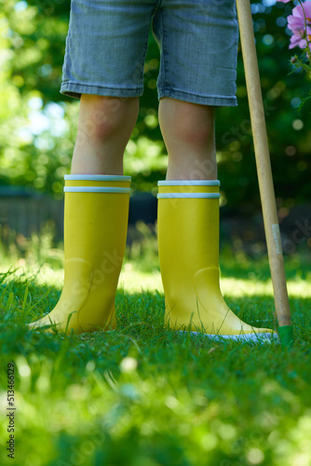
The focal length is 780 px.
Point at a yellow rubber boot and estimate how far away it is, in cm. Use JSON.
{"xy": [195, 262], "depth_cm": 119.7}
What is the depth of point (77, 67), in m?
1.13
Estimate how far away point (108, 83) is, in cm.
113.0
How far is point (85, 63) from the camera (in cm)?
112.8
